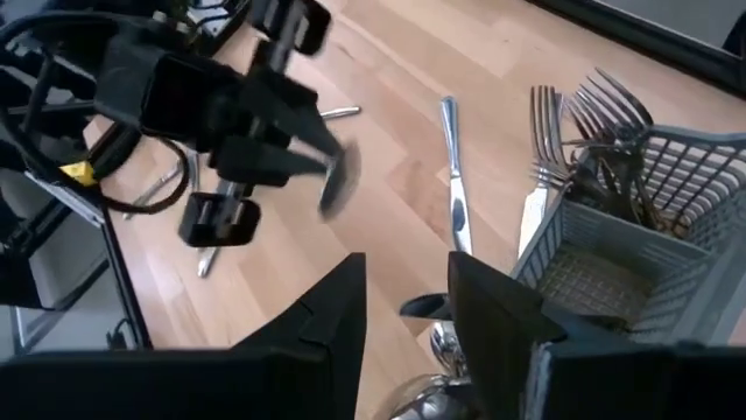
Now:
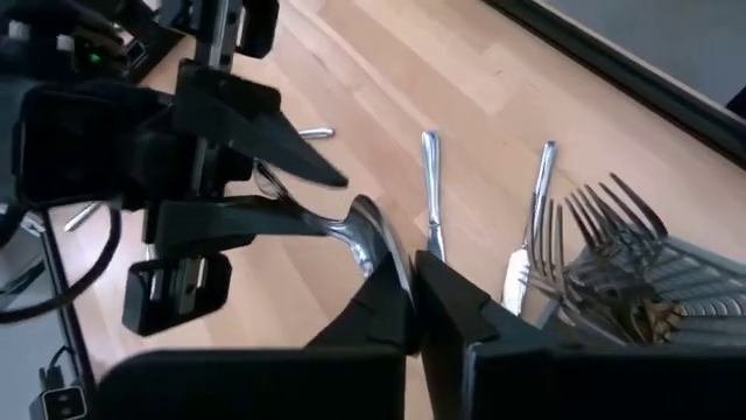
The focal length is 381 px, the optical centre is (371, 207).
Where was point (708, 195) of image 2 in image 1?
[705, 122]
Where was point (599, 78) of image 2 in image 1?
[598, 35]
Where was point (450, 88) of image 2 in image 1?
[463, 59]
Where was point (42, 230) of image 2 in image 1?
[102, 222]
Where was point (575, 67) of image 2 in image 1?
[575, 28]
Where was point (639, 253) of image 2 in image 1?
[630, 142]
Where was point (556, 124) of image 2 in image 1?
[561, 78]
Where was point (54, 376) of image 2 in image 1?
[118, 339]
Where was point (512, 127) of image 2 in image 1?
[521, 86]
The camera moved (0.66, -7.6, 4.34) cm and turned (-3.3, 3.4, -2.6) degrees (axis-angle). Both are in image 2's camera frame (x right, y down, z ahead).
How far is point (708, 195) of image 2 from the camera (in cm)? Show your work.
Match in image 1: (705, 122)
Lens distortion: small
Without the rotation = (705, 122) rotated by (3.3, -3.4, 2.6) degrees = (675, 118)
Shift in y = 118 − 195 = -77 px
Pixels from centre = 118 − 207 = -89 px
Depth = (focal length × move down − pixels from centre × move ahead) ÷ shift = (381 × (-7.6) − (-89) × 4.34) ÷ (-77) = (-2895.6 − (-386.26)) ÷ (-77) = -2509.34 ÷ (-77) = 32.6 cm
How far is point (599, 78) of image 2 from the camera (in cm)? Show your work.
Match in image 1: (598, 35)
Lens distortion: small
Without the rotation = (598, 35) rotated by (3.3, -3.4, 2.6) degrees = (582, 24)
Shift in y = 24 − 78 = -54 px
Pixels from centre = 24 − 207 = -183 px
Depth = (focal length × move down − pixels from centre × move ahead) ÷ shift = (381 × (-7.6) − (-183) × 4.34) ÷ (-54) = (-2895.6 − (-794.22)) ÷ (-54) = -2101.38 ÷ (-54) = 38.9 cm
